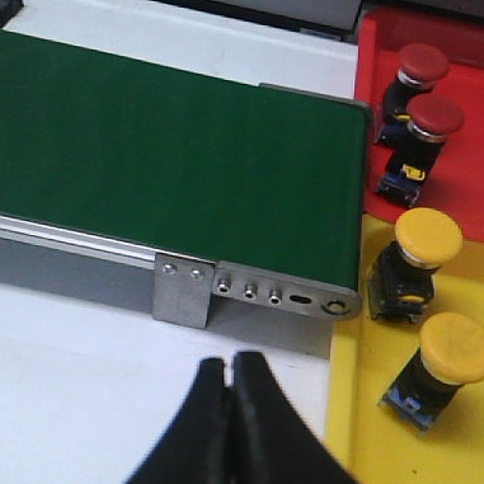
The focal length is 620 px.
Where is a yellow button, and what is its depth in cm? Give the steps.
Position in the image: (457, 349)
Opposite edges: (458, 314), (458, 383)
Apparent span = 383 - 314 = 69 px
True span ≈ 3.5 cm
Depth = focal length × true span / apparent span = 620 × 3.5 / 69 = 31.4 cm
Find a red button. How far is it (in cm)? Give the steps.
Position in the image: (424, 64)
Opposite edges: (400, 62), (447, 62)
Apparent span = 447 - 400 = 47 px
True span ≈ 3.4 cm
Depth = focal length × true span / apparent span = 620 × 3.4 / 47 = 44.9 cm
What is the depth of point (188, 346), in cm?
37.7
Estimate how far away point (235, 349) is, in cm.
37.9
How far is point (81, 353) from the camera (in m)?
0.366
